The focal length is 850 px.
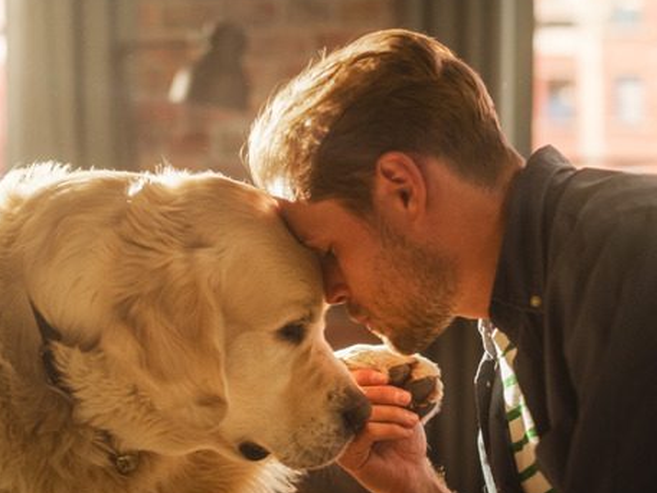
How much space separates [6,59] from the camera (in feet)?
9.60

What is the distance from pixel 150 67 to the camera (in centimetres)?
292

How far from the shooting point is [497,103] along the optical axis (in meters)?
2.89

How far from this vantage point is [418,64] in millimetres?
1233

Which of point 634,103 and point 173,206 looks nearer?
point 173,206

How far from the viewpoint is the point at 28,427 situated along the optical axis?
113cm

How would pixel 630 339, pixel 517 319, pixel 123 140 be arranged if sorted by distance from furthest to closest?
1. pixel 123 140
2. pixel 517 319
3. pixel 630 339

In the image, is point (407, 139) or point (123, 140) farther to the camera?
point (123, 140)

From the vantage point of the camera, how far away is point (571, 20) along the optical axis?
9.95 ft

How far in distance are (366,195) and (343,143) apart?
8 cm

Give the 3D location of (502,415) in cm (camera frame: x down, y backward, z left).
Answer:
(27, -133, -27)

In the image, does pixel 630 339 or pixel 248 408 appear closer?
pixel 630 339

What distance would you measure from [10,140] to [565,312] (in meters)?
2.38

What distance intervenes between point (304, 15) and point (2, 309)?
1.98 metres

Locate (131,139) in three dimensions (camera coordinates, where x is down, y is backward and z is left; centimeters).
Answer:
(-36, -291, 67)

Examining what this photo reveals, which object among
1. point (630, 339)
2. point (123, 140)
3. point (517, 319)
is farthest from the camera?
point (123, 140)

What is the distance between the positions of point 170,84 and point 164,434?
1933 mm

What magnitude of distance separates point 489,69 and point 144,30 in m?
1.18

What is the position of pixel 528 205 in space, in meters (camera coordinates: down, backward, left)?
(-0.05, -1.13, -0.27)

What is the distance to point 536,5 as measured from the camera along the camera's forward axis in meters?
2.99

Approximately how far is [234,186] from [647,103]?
222 cm

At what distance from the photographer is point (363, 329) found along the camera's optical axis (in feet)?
9.16

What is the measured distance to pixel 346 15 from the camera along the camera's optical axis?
2.90m
